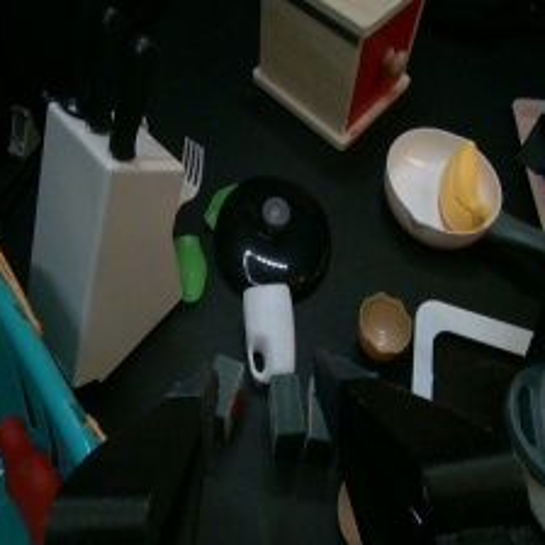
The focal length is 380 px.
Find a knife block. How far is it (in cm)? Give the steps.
Position in the image: (103, 256)
Edges: (33, 245), (172, 247)
Apparent span = sqrt((172 - 33)^2 + (247 - 245)^2) = 139 px
Actual span: about 9.8 cm
Depth = focal length * actual span / apparent span = 380 * 9.8 / 139 = 26.8 cm
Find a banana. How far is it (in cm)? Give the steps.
Position in the image: (463, 208)
Edges: (453, 154), (468, 231)
Apparent span = sqrt((468 - 453)^2 + (231 - 154)^2) = 78 px
Actual span: about 7.7 cm
Depth = focal length * actual span / apparent span = 380 * 7.7 / 78 = 37.5 cm
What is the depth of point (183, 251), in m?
0.352
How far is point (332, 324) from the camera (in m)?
0.340
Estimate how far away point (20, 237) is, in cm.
36.9
